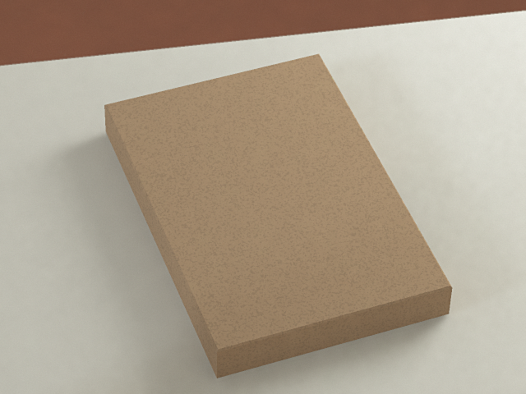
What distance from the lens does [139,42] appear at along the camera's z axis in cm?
290.6

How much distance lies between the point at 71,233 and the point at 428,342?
0.584ft

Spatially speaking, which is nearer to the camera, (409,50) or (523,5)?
(409,50)

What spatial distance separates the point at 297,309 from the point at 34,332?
0.121 metres

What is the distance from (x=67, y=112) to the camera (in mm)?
1039

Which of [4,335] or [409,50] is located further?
[409,50]

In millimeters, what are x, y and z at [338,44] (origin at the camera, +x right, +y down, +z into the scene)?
(39, -79, 1078)

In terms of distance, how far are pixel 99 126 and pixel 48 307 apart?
119 mm

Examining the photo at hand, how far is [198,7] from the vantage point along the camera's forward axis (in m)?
2.958

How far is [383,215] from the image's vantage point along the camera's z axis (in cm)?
96.8

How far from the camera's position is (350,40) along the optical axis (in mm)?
1080

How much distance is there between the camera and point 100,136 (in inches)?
40.47

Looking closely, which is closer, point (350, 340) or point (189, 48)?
point (350, 340)

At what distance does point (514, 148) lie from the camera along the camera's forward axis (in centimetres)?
102.8

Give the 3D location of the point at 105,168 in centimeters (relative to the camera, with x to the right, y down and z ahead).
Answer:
(-7.7, -1.4, 101.3)

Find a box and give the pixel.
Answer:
[274,214]

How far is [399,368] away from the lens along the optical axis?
0.930 metres

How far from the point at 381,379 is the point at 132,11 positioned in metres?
2.068
